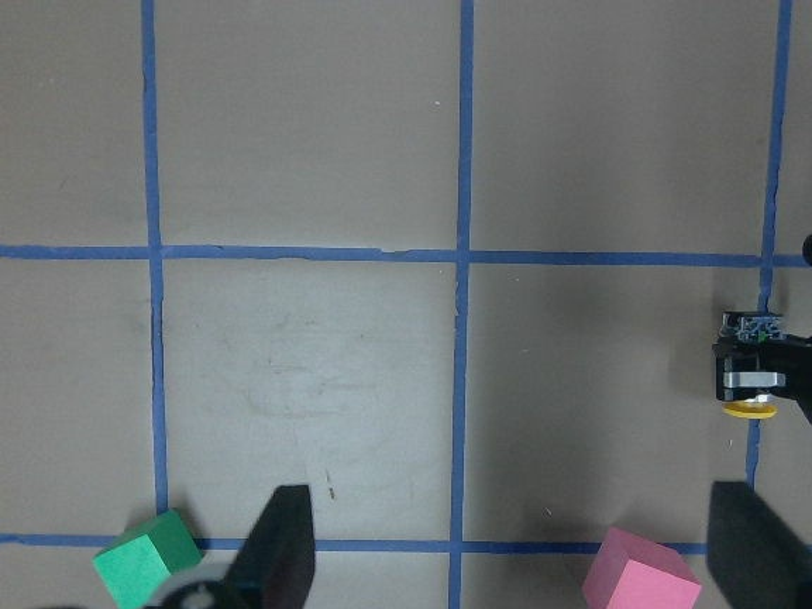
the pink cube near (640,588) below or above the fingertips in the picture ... Below
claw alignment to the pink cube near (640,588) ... Right 11 centimetres / down 21 centimetres
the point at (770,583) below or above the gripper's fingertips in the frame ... Below
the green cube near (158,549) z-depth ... 49 centimetres
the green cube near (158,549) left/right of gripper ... Left
